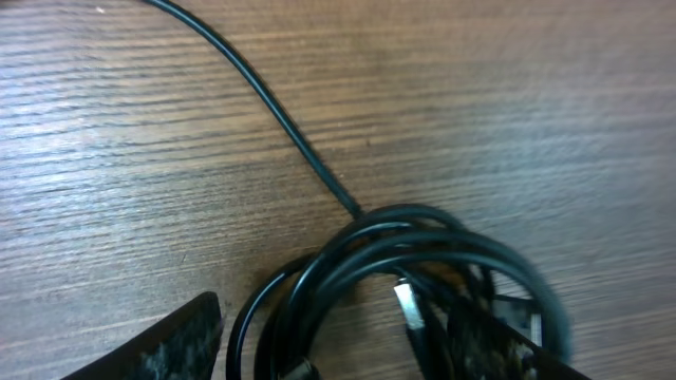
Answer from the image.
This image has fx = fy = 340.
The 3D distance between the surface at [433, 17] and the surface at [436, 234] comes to 7.5 cm.
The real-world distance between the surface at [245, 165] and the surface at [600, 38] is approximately 14.1 cm.
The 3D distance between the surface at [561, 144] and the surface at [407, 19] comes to 7.5 cm.
